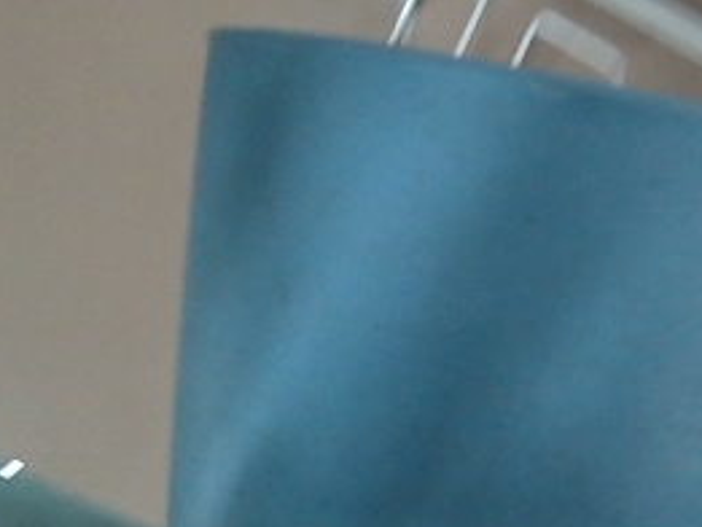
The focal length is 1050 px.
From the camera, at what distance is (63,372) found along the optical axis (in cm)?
85.0

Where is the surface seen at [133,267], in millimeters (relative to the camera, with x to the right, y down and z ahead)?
(-139, 3, 715)

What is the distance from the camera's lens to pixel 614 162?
0.310 ft

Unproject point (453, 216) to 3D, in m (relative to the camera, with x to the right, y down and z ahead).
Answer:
(0.010, -0.004, 0.100)

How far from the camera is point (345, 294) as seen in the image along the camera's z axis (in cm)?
10.5

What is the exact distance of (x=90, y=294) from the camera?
75.6cm

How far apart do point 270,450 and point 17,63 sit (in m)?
0.543

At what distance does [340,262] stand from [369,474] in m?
0.022

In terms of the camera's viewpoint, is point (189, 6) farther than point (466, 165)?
Yes

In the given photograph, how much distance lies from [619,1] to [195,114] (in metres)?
0.252

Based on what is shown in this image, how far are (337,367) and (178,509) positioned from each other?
0.033 metres

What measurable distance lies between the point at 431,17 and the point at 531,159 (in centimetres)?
39.7

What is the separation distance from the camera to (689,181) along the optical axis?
0.094 m

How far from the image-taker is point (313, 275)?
106 mm

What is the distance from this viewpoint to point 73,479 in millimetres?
995

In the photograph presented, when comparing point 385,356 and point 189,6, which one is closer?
point 385,356

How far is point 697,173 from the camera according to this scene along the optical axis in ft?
0.308

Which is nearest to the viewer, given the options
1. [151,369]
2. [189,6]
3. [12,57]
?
[189,6]

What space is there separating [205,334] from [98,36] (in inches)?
19.08

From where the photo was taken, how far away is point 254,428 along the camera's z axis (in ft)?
0.366

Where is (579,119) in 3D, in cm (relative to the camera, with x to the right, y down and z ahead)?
(2.1, -1.3, 9.4)

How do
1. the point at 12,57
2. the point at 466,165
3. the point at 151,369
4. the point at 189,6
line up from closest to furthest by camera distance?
the point at 466,165 < the point at 189,6 < the point at 12,57 < the point at 151,369
